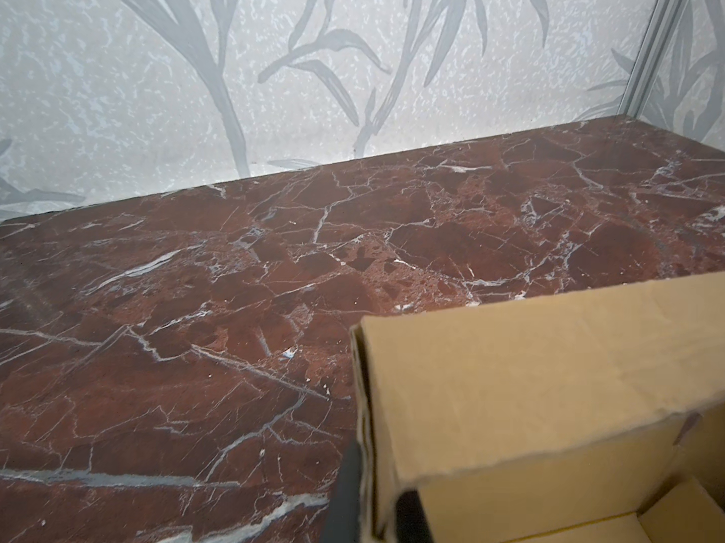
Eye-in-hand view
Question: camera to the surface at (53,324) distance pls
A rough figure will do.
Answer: 35 cm

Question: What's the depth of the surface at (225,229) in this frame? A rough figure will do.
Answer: 46 cm

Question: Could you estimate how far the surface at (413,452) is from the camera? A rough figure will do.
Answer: 7 cm

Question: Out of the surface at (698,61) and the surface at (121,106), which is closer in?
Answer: The surface at (121,106)

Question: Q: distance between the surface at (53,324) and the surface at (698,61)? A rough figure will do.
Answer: 103 cm

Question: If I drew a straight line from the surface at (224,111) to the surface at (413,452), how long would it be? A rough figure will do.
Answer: 59 cm

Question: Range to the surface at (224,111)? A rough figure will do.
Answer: 54 cm

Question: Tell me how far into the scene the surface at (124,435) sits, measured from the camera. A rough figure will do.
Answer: 26 cm

